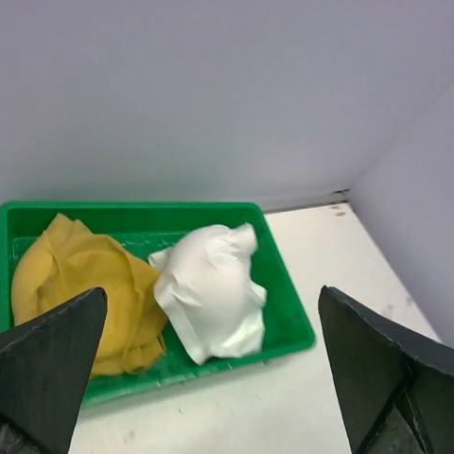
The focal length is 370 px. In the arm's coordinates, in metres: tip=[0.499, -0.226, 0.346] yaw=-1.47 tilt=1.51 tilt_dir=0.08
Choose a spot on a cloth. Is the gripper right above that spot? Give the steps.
Cloth: pixel (71, 260)
Where the gripper would land: (107, 429)
Error right in the picture ≈ -0.078 m
Error up in the picture ≈ 0.143 m
Picture right, in the arm's axes = (cos(yaw), sin(yaw)) = (cos(-1.47), sin(-1.47)) = (0.101, -0.995)
Picture up, in the arm's axes = (-sin(yaw), cos(yaw)) = (0.995, 0.101)
Move = error right × picture right + error up × picture up = -0.078 × (0.101, -0.995) + 0.143 × (0.995, 0.101) = (0.134, 0.092) m
Target = tip + move = (0.499, -0.226) + (0.134, 0.092) = (0.633, -0.134) m
Distance to move = √(0.134² + 0.092²) = 0.163 m
Lined up (within 0.02 m)? 0.163 ≥ 0.02, so no
